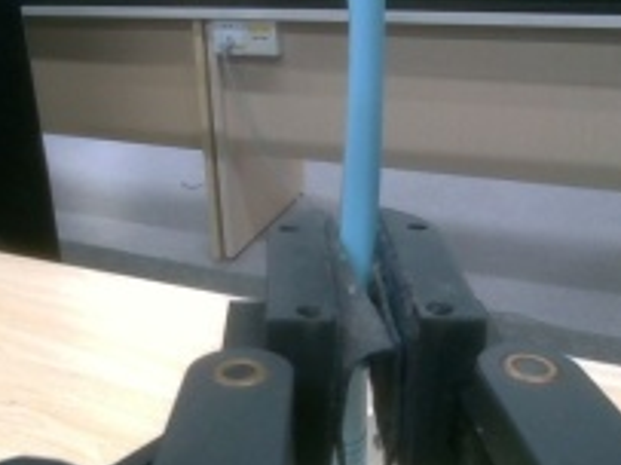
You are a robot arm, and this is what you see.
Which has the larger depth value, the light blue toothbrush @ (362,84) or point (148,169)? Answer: Point (148,169).
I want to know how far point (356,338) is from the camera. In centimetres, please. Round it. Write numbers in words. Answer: Eight centimetres.
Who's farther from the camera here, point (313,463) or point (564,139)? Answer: Point (564,139).
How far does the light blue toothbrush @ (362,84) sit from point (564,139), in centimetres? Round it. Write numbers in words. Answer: One hundred thirty-nine centimetres.
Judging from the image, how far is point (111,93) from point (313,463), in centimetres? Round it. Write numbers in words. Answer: One hundred seventy-eight centimetres.
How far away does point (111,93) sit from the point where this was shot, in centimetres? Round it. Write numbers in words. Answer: One hundred seventy-three centimetres.
